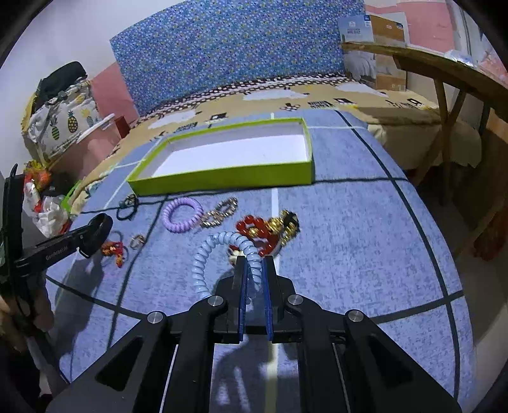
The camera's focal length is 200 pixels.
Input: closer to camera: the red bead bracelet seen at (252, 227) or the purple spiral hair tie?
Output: red bead bracelet
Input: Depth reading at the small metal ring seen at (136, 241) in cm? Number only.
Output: 21.4
